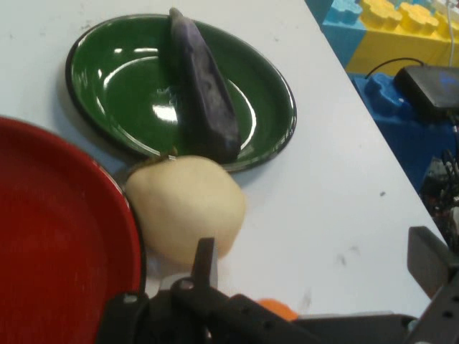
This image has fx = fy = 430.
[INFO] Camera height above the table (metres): 0.289
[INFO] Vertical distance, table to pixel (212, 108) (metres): 0.039
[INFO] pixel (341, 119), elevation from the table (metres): 0.000
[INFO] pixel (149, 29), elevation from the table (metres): 0.023
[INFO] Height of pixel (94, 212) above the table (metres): 0.021
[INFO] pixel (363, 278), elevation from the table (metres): 0.000
